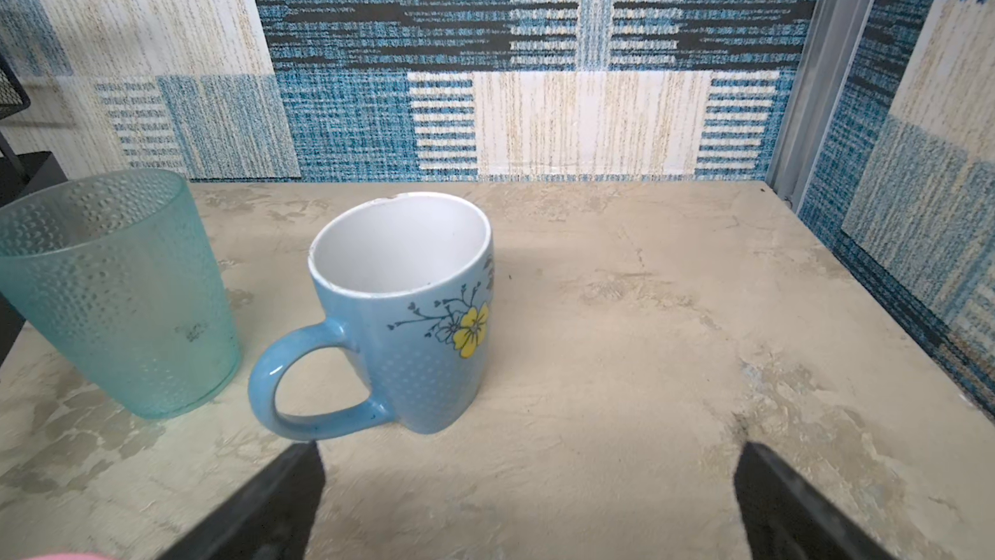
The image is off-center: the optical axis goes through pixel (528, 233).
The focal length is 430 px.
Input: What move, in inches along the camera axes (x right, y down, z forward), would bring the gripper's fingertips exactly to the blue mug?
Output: [-2.9, -1.4, 6.0]
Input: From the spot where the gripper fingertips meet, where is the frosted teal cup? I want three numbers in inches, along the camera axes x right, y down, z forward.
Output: [-7.4, -1.6, 3.6]
